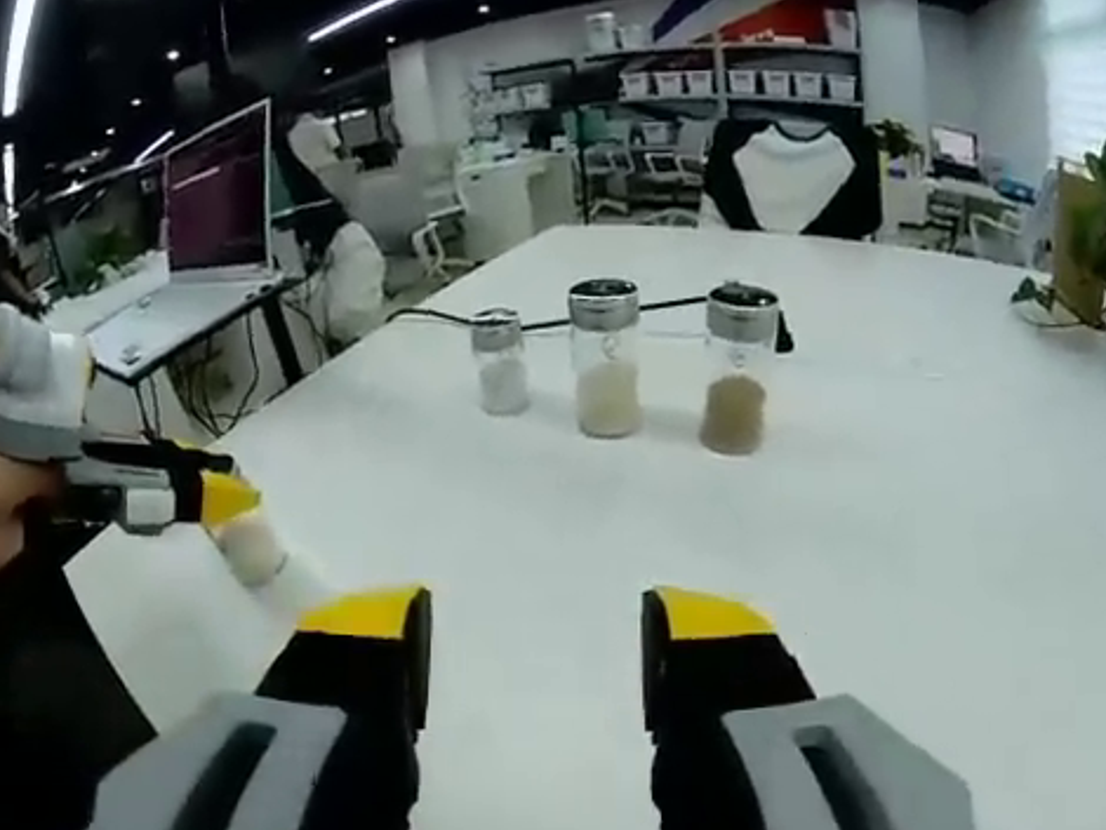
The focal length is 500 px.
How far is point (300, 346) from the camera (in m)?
1.919
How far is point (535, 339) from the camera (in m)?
0.596
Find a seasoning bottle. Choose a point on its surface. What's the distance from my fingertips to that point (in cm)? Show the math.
Where the fingertips would meet: pixel (575, 573), depth ≈ 12.8 cm
Seasoning bottle: pixel (605, 302), depth ≈ 35.6 cm
Ahead = object depth - fingertip depth = 35.6 - 12.8 = 22.8 cm
Right of the fingertips ≈ 4.1 cm
Down from the fingertips ≈ -10.6 cm
Straight-line distance = √(ahead² + right² + down²) = √(22.8² + 4.1² + (-10.6)²) = 25.5 cm
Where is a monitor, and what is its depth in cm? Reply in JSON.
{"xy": [220, 165], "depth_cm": 56.8}
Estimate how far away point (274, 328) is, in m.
0.760
